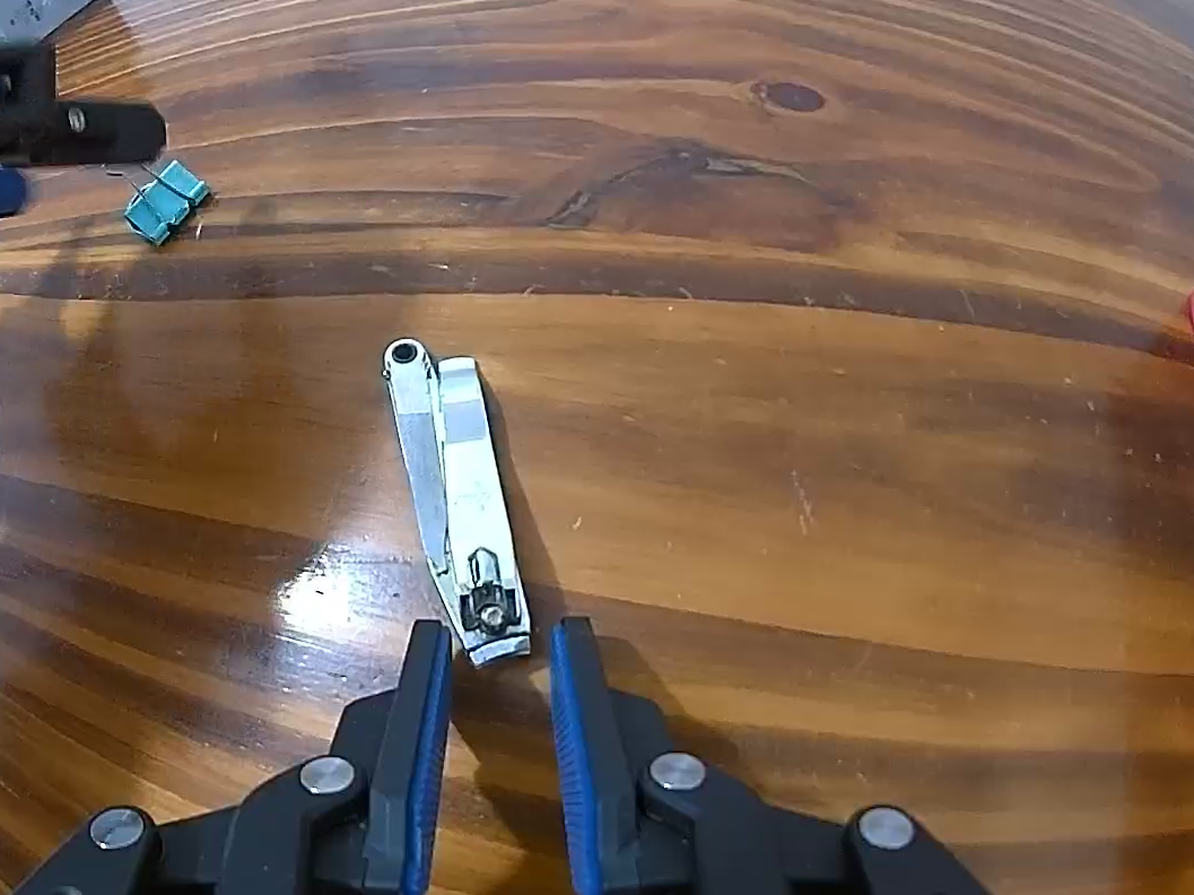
### Does the silver nail clipper fit in 3cm of space side to side? Answer yes or no.
yes

### I want to know how far the silver nail clipper is from the camera. Measure in centimetres. Digits only.
14.9

